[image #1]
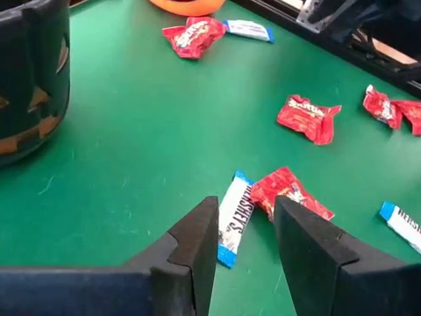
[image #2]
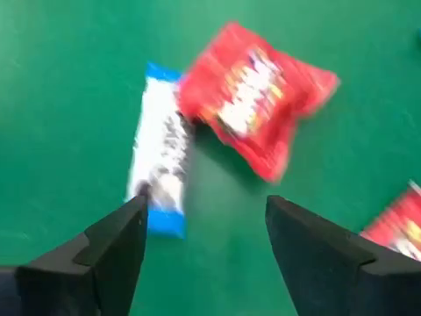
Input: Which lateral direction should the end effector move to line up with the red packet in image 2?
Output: Right
